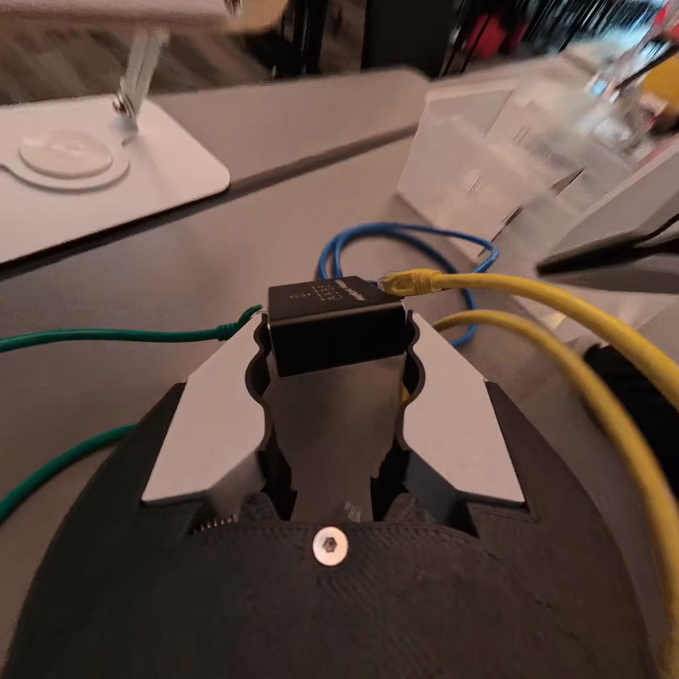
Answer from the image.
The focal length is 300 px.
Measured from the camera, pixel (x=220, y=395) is 86 mm away.
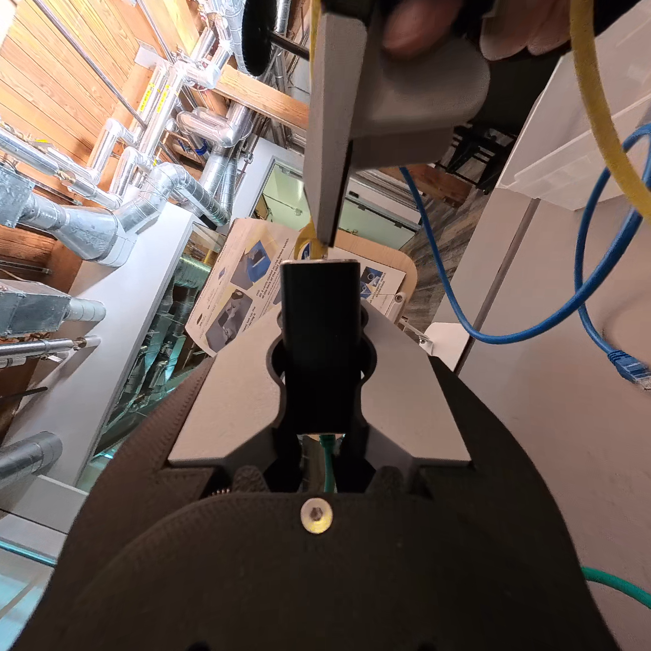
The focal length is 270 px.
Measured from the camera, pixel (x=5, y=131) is 1429 mm away.
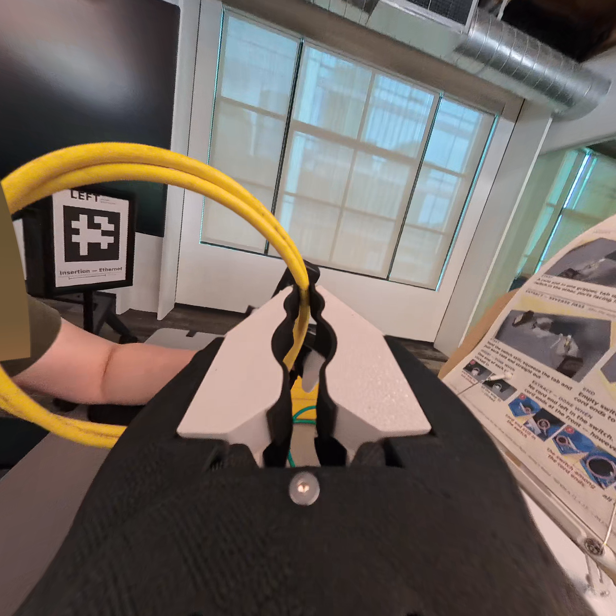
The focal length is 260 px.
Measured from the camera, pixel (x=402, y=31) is 1937 mm away.
